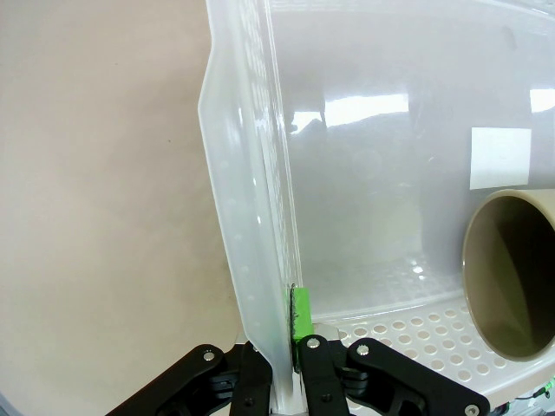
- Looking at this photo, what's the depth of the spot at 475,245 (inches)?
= 6.5
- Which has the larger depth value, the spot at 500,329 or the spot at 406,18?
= spot at 500,329
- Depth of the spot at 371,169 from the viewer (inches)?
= 6.0
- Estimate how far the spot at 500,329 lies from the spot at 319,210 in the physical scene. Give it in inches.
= 5.5
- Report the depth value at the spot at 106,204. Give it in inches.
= 6.5
